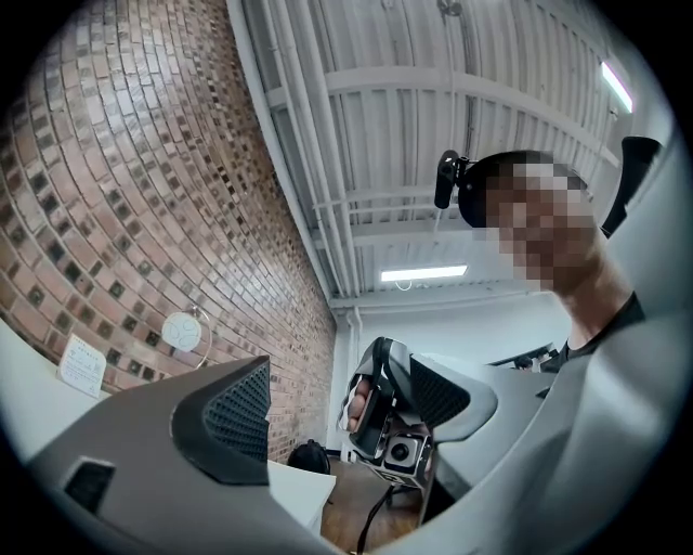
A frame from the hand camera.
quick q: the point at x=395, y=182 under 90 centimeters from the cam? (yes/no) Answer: No.
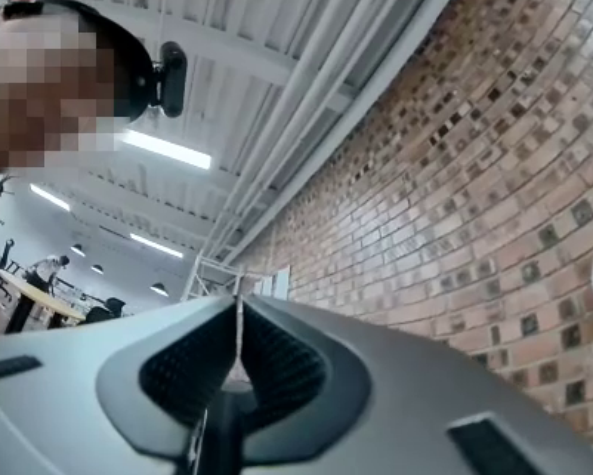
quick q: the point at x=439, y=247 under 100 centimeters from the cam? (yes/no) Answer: Yes.
